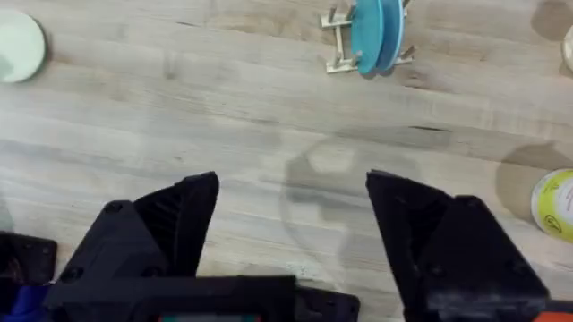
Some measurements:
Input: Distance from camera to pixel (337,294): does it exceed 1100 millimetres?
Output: no
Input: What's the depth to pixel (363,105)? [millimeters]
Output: 504
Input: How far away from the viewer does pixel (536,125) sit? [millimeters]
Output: 493
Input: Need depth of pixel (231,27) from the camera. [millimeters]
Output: 510
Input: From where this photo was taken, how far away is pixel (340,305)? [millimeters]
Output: 508
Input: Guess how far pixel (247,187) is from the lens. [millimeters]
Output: 518
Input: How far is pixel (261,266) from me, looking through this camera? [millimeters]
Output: 522
